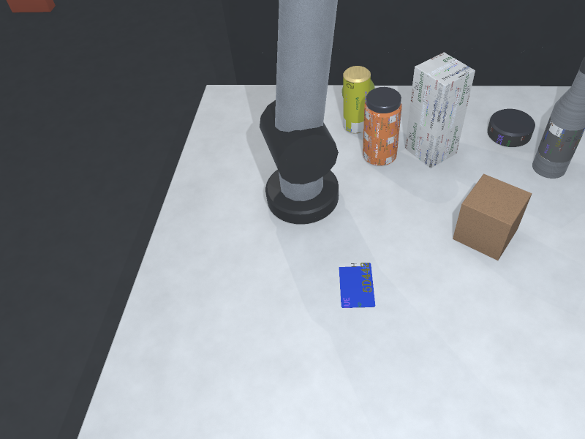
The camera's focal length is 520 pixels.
* **direct distance the box at (x=438, y=108)–the can at (x=510, y=127):** 8.1 inches.
* **point (x=349, y=129) to point (x=274, y=180) dist:** 8.7 inches.
* **estimated depth of the box at (x=438, y=108):** 35.6 inches.
* **point (x=530, y=6) vs point (x=349, y=129) nearer camera:** Point (x=349, y=129).
* **the can at (x=510, y=127) distance from lens:** 39.9 inches.
* **point (x=274, y=180) camera distance:** 38.2 inches.
